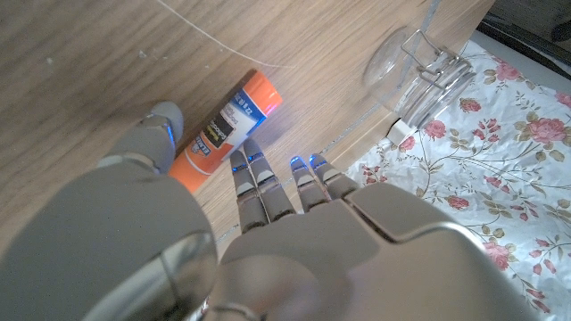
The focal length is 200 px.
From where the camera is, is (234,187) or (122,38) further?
(234,187)

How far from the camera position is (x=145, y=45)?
9.8 centimetres

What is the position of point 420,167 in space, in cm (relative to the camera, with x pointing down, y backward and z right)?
(0.5, -54.7, 38.2)

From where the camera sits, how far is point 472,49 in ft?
1.748

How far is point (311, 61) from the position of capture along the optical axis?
0.179 metres

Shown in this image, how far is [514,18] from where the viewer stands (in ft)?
3.703

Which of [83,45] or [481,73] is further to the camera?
[481,73]

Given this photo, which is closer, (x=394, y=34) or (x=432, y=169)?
(x=394, y=34)

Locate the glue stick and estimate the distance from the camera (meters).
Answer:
(224,129), 0.142 meters

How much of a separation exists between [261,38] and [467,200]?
0.590 meters

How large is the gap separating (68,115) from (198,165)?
0.070 meters

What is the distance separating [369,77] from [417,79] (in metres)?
0.062

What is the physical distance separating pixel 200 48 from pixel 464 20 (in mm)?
431

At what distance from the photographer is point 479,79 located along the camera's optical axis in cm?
51.7

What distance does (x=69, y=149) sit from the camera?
4.34 inches

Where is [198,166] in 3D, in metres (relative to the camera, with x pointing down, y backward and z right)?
(0.001, -0.148, -0.061)

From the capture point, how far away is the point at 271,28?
132 millimetres

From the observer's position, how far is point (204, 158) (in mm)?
147
